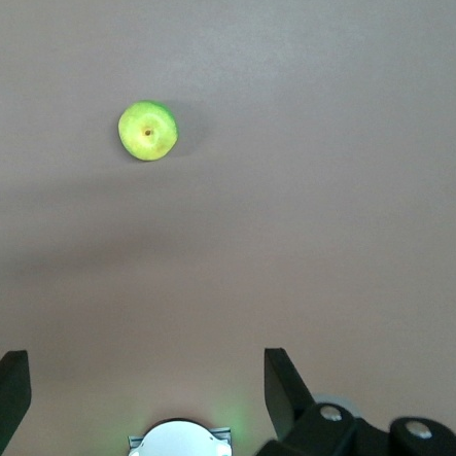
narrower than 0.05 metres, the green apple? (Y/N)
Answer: N.
